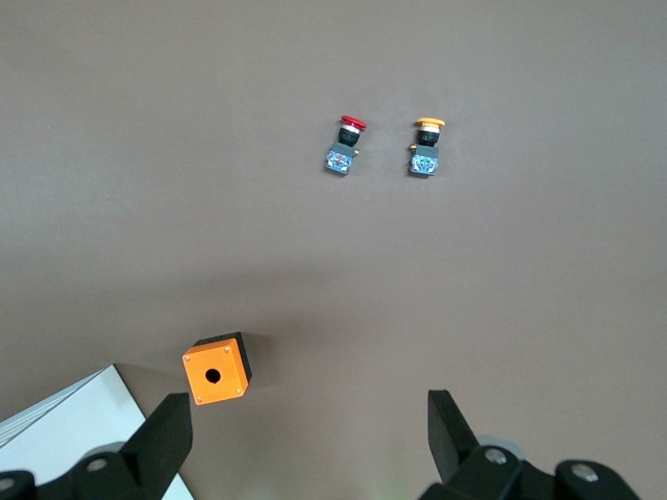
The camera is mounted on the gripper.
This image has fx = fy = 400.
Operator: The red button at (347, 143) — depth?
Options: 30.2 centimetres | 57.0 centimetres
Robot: 57.0 centimetres
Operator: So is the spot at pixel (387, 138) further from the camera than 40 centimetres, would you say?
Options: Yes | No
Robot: Yes
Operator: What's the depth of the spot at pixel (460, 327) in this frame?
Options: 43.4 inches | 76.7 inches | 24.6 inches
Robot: 24.6 inches
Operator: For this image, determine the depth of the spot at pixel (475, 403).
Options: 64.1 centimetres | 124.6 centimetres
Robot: 64.1 centimetres
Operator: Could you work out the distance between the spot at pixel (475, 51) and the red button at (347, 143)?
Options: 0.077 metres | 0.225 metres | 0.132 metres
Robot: 0.225 metres
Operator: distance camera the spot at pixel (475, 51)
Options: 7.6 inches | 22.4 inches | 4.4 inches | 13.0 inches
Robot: 22.4 inches
